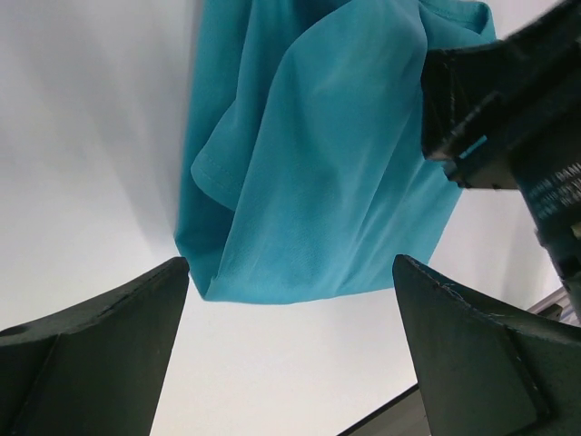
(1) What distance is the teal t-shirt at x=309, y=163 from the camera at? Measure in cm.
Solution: 17 centimeters.
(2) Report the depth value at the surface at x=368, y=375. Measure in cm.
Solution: 37 centimeters.
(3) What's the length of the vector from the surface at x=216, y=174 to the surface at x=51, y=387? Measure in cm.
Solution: 12 centimeters.
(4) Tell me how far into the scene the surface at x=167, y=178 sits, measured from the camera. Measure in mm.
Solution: 197 millimeters.
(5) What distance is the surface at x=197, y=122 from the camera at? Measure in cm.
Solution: 19 centimeters.
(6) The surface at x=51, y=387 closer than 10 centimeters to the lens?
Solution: Yes.
